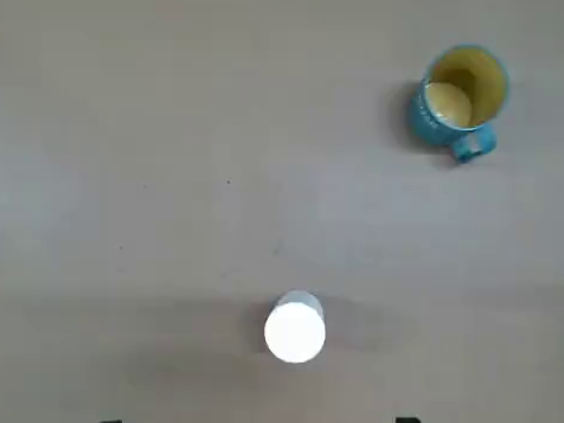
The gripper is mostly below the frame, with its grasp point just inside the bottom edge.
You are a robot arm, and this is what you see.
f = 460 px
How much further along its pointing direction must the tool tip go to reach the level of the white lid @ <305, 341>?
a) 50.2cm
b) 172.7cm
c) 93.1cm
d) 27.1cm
d
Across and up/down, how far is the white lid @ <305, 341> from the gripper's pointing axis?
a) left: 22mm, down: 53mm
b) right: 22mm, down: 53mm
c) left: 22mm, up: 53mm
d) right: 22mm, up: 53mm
b
